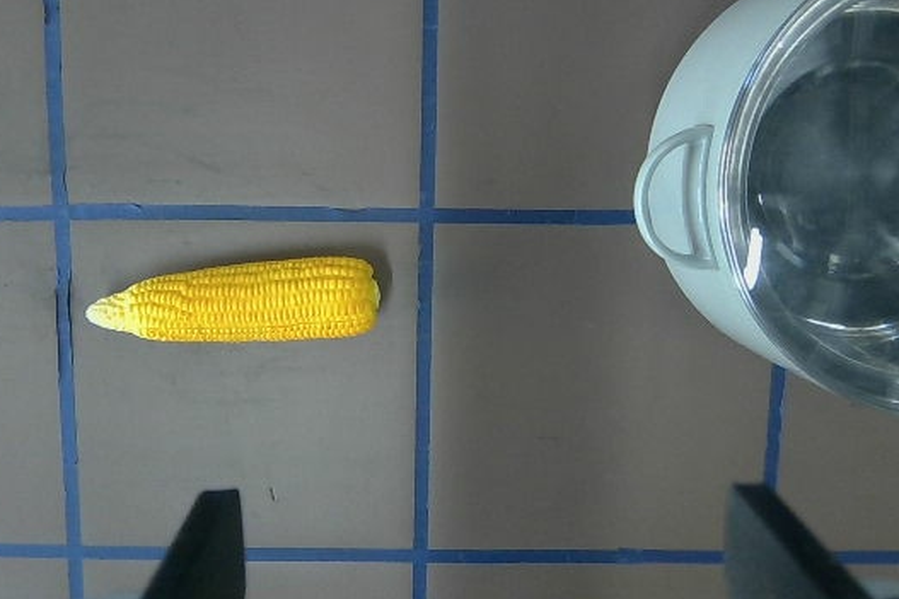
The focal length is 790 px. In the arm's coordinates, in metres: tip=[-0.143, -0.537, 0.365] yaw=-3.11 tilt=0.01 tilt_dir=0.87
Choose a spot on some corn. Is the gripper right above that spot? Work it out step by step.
Corn: at (237, 301)
Where the gripper would land: (436, 247)
Offset right in the picture ≈ -0.122 m
Offset up in the picture ≈ -0.025 m
Picture right, in the arm's axes = (cos(yaw), sin(yaw)) = (cos(-3.11), sin(-3.11)) = (-1.000, -0.032)
Picture up, in the arm's axes = (-sin(yaw), cos(yaw)) = (0.032, -1.000)
Move = offset right × picture right + offset up × picture up = -0.122 × (-1.000, -0.032) + (-0.025) × (0.032, -1.000) = (0.121, 0.029) m
Goal = tip + move = (-0.143, -0.537) + (0.121, 0.029) = (-0.022, -0.508) m
Distance to move = √(0.121² + 0.029²) = 0.124 m
Lined up (within 0.02 m)? 0.124 ≥ 0.02, so no
